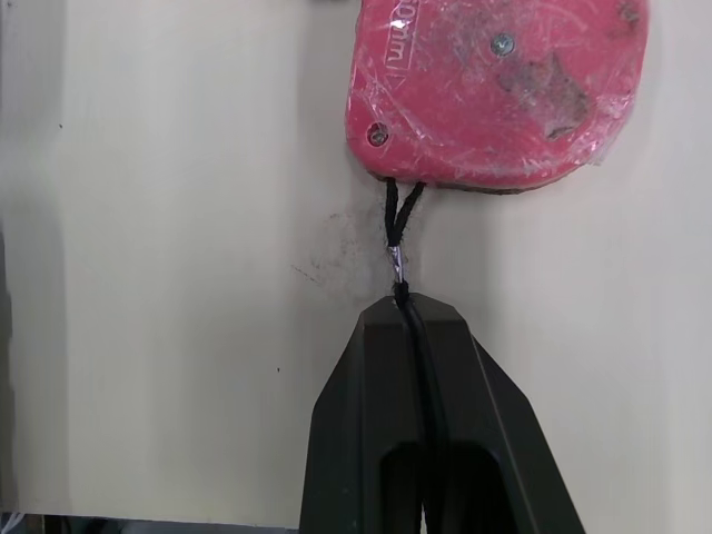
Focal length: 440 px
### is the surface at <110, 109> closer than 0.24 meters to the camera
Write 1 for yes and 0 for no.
1

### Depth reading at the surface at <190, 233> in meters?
About 0.107 meters.

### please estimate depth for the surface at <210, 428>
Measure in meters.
About 0.105 meters.

